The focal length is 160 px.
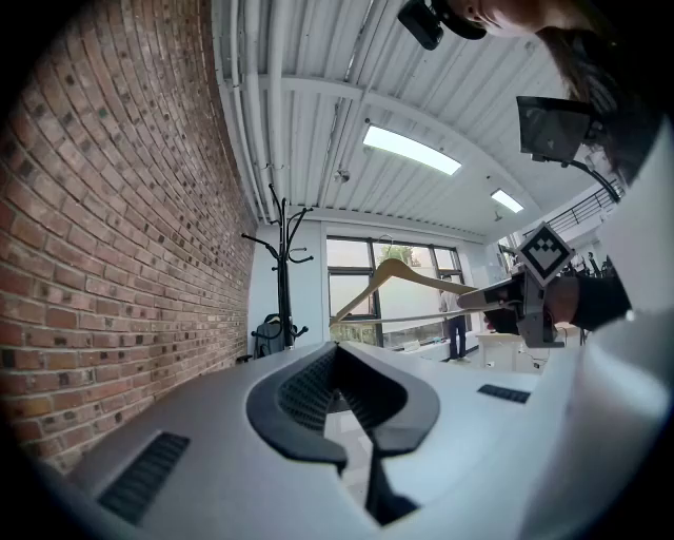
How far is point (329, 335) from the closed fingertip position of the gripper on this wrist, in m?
2.30

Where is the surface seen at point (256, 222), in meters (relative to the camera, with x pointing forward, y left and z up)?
(2.261, 1.260, 0.726)

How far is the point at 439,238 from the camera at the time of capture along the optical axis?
3512 mm

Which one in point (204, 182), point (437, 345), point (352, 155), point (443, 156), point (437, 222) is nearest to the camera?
point (204, 182)

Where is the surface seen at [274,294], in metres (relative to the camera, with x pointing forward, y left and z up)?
(2.178, 0.908, -0.375)

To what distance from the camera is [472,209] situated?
2.78 metres

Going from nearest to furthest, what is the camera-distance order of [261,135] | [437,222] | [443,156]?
1. [261,135]
2. [443,156]
3. [437,222]

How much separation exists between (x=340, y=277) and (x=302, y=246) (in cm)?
87.3

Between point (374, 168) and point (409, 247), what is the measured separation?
2.08 meters

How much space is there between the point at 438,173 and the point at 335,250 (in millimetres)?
2161

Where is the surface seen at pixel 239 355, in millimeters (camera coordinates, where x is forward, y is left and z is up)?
(1584, 1170, -1043)

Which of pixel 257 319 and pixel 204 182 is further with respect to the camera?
pixel 257 319

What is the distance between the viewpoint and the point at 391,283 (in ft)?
9.94

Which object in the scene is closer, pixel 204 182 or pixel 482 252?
pixel 204 182

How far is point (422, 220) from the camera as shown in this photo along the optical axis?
328.8 centimetres

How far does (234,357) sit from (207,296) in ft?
2.88

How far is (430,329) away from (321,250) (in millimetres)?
2765

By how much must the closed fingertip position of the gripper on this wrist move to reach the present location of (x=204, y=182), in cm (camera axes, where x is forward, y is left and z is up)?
(71.2, 91.7, 64.1)

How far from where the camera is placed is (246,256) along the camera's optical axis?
75.97 inches

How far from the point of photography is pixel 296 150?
1.60 meters

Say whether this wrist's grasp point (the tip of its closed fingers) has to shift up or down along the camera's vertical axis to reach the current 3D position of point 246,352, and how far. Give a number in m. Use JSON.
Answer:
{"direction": "down", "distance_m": 1.093}

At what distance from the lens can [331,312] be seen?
2.62 metres

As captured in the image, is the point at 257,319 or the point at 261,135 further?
the point at 257,319

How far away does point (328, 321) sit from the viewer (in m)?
2.28

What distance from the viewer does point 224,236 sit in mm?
1263

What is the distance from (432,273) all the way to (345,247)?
7.113 ft

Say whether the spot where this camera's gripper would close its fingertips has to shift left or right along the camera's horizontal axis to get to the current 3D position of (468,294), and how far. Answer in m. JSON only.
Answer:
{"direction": "right", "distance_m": 0.202}
